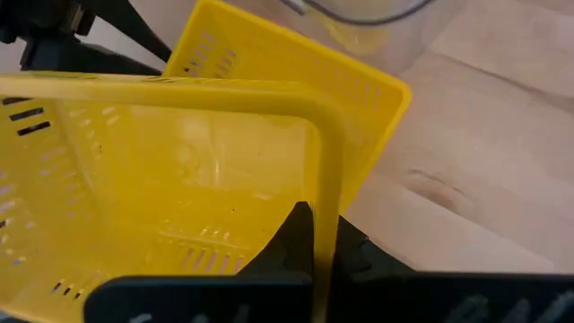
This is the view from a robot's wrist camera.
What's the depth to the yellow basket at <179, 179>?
It's roughly 15.1 centimeters from the lens.
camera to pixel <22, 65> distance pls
Looks like 18.5 centimeters.
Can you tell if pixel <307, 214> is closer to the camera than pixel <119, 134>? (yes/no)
yes
